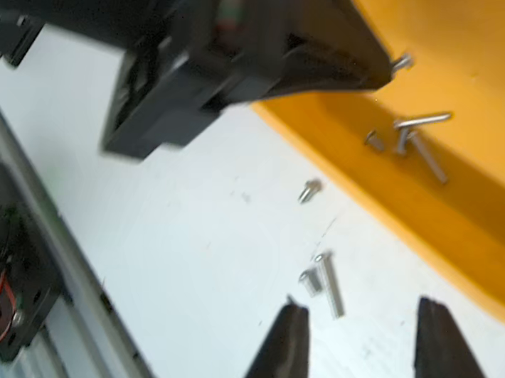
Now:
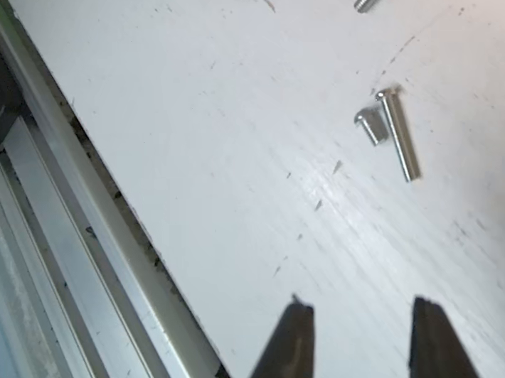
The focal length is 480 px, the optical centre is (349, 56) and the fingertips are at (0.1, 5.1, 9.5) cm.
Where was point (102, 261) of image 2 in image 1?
out of view
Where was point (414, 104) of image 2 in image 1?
[340, 263]
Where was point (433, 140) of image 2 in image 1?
[351, 288]
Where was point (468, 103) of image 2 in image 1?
[368, 261]
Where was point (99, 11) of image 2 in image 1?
[125, 207]
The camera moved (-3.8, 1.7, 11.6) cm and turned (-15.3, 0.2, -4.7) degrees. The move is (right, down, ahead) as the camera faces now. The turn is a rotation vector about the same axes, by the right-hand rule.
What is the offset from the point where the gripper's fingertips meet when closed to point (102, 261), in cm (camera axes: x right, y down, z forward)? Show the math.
Same point in image 1: out of view, so can't triangulate
Estimated depth ≈ 23.9 cm
Right of the camera ≈ -12.4 cm
Down from the camera ≈ 9.5 cm
Offset = (right, down, depth) − fingertips = (-12.4, 9.5, 23.9) − (0.1, 5.1, 9.5) = (-12.5, 4.4, 14.4) cm
Between the fingers? no
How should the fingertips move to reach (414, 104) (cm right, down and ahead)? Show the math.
Same point in image 1: (340, 263)
Lens distortion: small
Corrected for the turn = (340, 263) rotated by (15.3, -0.2, 4.7) degrees = (328, 122)
Disparity in x = 328 − 414 = -86 px
Pixels from centre = 328 − 349 = -21 px
Depth = (focal length × move right − pixels from centre × move ahead) / disparity = (480 × (-3.8) − (-21) × 11.6) / (-86) = (-1824 − (-243.6)) / (-86) = -1580.4 / (-86) = 18.4 cm
Right of the camera = (x − centre x) × depth / focal length = (414 − 349) × 18.4 / 480 = 2.5 cm
Down from the camera = (y − centre y) × depth / focal length = (104 − 56) × 18.4 / 480 = 1.8 cm
Offset = (right, down, depth) − fingertips = (2.5, 1.8, 18.4) − (0.1, 5.1, 9.5) = (2.4, -3.3, 8.9) cm
Between the fingers? no
